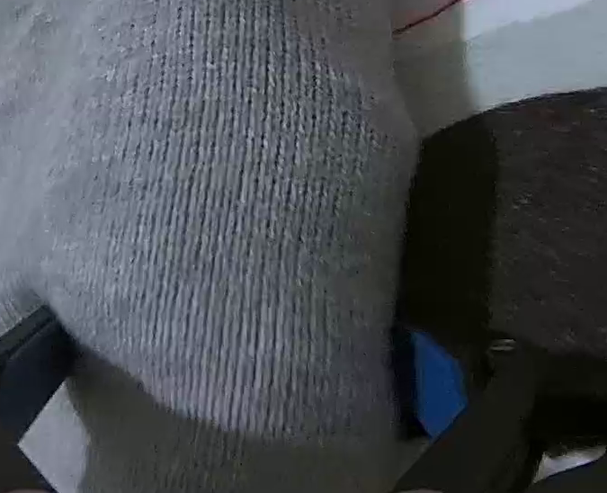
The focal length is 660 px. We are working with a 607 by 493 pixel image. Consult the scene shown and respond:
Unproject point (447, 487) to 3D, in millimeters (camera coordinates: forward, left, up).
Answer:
(66, -15, -25)

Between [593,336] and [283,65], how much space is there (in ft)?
0.279

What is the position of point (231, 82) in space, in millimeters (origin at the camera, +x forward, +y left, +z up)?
(124, 13, 31)

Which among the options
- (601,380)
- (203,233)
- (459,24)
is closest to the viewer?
(601,380)

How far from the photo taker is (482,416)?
0.256 ft

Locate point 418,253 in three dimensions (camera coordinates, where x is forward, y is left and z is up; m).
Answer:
(0.167, -0.029, -0.002)

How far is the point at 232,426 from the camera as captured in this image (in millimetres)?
108

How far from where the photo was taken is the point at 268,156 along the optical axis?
0.119 metres

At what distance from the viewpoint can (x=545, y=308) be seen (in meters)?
0.140

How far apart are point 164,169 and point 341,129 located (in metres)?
0.034

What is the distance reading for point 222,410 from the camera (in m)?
0.109

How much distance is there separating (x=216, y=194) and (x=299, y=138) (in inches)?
0.72

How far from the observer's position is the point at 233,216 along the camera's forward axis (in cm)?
11.7

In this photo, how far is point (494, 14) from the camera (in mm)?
168

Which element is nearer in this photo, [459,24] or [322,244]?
[322,244]

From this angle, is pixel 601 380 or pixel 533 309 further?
pixel 533 309

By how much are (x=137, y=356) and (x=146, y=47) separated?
0.211 ft

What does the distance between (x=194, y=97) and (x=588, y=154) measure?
0.290 feet

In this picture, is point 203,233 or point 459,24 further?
point 459,24

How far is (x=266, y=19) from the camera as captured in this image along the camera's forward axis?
0.422ft

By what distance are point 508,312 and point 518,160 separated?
0.119 ft

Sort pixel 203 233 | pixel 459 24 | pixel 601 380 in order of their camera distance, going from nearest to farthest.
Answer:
pixel 601 380 → pixel 203 233 → pixel 459 24

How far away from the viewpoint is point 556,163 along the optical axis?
0.482ft
